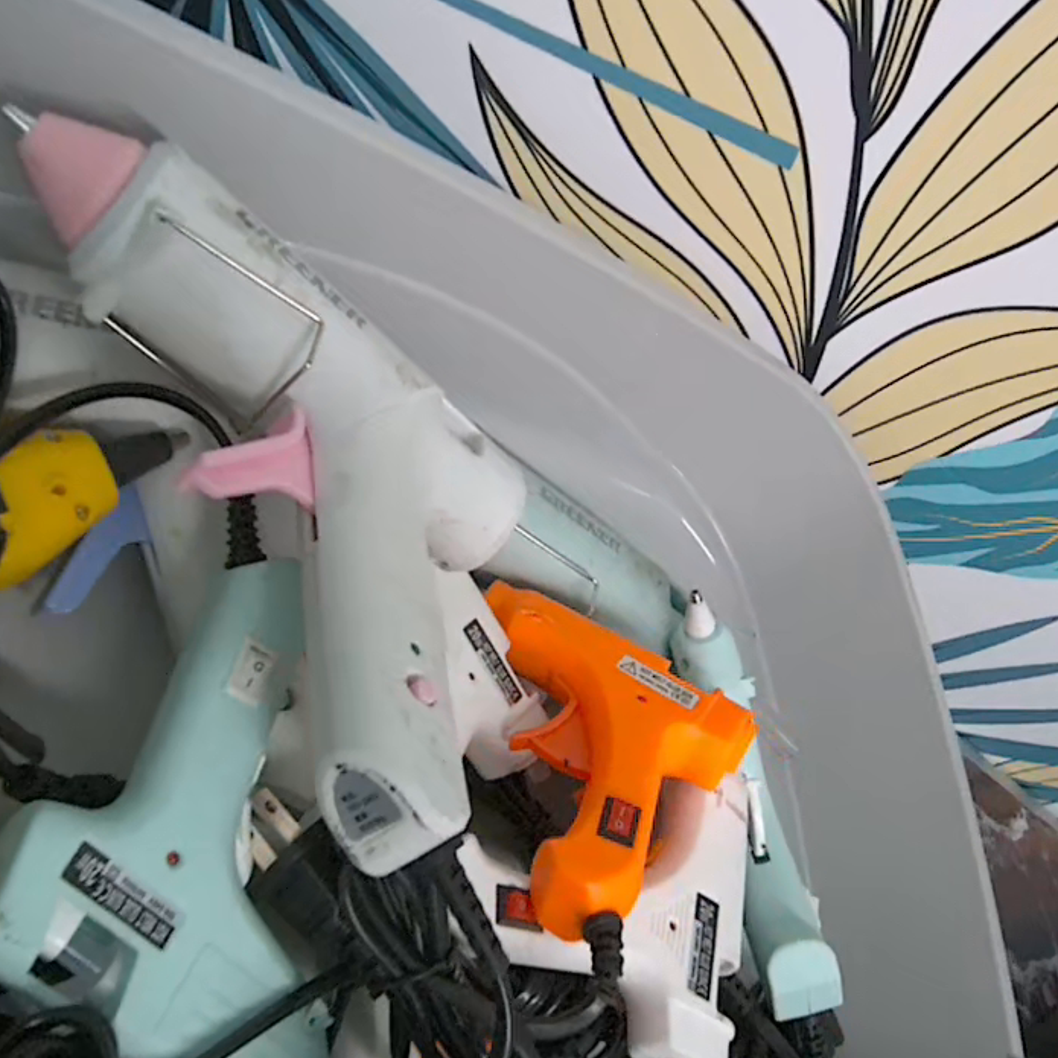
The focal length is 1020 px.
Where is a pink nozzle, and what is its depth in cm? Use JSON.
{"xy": [78, 165], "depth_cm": 24.6}
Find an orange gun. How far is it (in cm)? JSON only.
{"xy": [637, 728], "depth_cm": 32.0}
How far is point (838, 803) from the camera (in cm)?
46.4
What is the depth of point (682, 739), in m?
0.327
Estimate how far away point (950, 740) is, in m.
0.440
